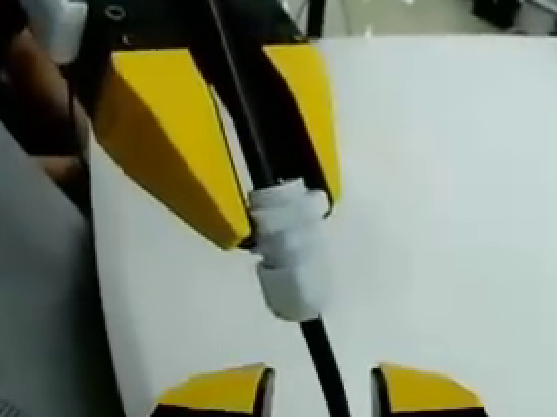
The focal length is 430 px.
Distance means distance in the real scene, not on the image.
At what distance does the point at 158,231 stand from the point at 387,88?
14.27 inches

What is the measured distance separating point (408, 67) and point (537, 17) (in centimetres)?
295.4

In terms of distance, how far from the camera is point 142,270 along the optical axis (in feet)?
1.026

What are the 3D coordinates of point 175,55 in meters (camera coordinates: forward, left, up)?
(0.102, 0.027, 0.038)

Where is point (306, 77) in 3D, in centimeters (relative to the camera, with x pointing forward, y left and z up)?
(12.1, -0.8, 3.8)

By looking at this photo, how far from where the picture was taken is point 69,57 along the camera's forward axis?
0.328 ft

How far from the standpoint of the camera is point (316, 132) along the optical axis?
0.375 ft

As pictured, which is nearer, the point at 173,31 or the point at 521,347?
the point at 173,31

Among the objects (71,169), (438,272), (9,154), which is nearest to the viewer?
(9,154)

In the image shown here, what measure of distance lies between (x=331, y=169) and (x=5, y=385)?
22.1cm

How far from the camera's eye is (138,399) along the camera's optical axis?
0.241 m

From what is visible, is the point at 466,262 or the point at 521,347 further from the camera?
the point at 466,262

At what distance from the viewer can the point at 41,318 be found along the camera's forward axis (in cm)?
24.7

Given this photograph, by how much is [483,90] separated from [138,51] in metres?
0.597

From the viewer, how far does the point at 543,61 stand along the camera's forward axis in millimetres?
702

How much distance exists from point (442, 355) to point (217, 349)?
0.154 metres

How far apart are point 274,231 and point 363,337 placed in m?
0.211

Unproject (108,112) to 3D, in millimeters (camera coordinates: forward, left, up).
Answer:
(99, 43, 23)

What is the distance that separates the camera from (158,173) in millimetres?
100

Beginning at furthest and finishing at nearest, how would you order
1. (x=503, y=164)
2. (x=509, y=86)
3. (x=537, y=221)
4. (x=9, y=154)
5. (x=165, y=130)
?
1. (x=509, y=86)
2. (x=503, y=164)
3. (x=537, y=221)
4. (x=9, y=154)
5. (x=165, y=130)

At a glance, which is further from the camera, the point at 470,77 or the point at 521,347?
the point at 470,77

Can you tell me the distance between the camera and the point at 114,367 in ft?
0.835

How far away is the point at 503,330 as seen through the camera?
0.940 feet
